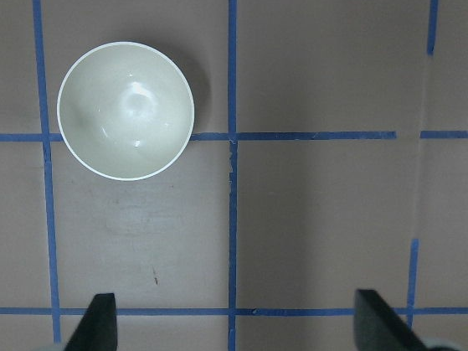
Measured sideways from the fingers, the position of the bowl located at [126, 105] is 11.0 cm left.
The fingertips would draw level with the bowl after a forward move of 34.1 cm.
In the wrist camera image, the vertical offset of the bowl from the gripper's pointing line is 8.7 cm up.
